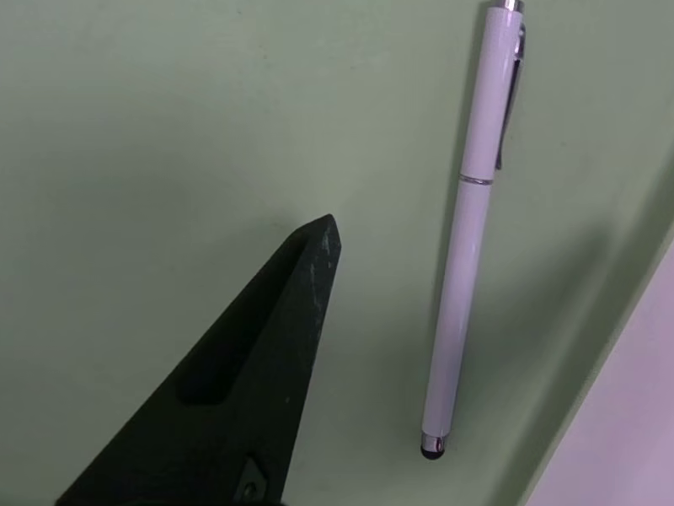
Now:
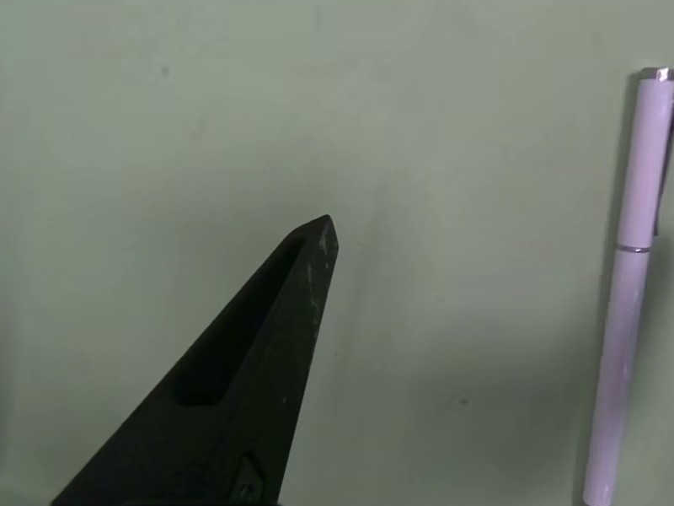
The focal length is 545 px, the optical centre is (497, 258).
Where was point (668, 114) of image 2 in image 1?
[515, 46]
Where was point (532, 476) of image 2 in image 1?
[373, 406]
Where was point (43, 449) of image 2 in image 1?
out of view
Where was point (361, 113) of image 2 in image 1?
[186, 10]
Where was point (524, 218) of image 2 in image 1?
[367, 142]
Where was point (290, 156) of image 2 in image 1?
[98, 51]
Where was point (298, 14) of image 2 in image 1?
out of view
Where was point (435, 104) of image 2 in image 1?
[271, 9]
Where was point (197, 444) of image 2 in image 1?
on the gripper
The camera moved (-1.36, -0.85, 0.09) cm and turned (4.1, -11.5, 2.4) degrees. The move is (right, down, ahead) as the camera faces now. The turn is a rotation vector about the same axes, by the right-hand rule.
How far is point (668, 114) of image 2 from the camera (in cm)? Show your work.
In image 1: (515, 46)
Lens distortion: small
Without the rotation = (515, 46) rotated by (-4.1, 11.5, -2.4) degrees = (617, 82)
Parallax in x = 617 - 668 = -51 px
Pixels from centre = 617 - 497 = 120 px
Depth = (focal length · move right - pixels from centre · move ahead) / parallax = (545 · (-1.36) - 120 · 0.09) / (-51) = (-741.2 - 10.8) / (-51) = -752 / (-51) = 14.7 cm
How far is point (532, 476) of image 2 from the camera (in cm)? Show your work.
In image 1: (373, 406)
Lens distortion: small
Without the rotation = (373, 406) rotated by (-4.1, 11.5, -2.4) degrees = (490, 448)
Parallax in x = 490 - 532 = -42 px
Pixels from centre = 490 - 497 = -7 px
Depth = (focal length · move right - pixels from centre · move ahead) / parallax = (545 · (-1.36) - (-7) · 0.09) / (-42) = (-741.2 - (-0.63)) / (-42) = -740.57 / (-42) = 17.6 cm
